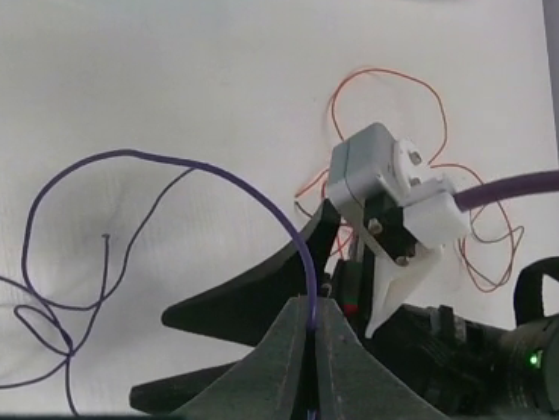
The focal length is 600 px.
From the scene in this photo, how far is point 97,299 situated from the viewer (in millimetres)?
364

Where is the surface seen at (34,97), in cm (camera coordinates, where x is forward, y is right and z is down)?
(34.9, -14.2, -6.4)

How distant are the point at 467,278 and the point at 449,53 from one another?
0.233m

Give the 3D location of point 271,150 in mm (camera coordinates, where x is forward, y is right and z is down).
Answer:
(456, -9, -44)

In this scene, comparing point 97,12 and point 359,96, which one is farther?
point 359,96

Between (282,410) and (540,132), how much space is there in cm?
73.5

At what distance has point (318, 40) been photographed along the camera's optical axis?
0.496m

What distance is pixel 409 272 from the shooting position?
22.9cm

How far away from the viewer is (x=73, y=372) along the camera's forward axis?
13.82 inches

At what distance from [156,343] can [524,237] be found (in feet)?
1.580

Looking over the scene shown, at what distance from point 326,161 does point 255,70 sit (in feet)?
0.309

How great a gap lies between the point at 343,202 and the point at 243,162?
0.221 metres

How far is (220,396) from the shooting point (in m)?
0.085

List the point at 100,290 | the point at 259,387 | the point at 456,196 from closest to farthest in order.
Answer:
the point at 259,387, the point at 456,196, the point at 100,290

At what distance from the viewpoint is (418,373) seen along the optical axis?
0.881 ft

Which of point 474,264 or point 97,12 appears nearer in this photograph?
point 97,12

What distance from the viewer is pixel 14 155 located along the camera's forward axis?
0.340m

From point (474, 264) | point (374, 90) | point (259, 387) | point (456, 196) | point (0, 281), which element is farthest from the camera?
point (474, 264)

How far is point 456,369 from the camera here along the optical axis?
0.268 meters

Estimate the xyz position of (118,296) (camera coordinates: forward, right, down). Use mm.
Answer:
(372, -102, 54)

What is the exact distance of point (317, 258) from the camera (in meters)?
0.291

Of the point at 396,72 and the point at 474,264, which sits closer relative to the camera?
the point at 396,72

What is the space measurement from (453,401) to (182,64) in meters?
0.279
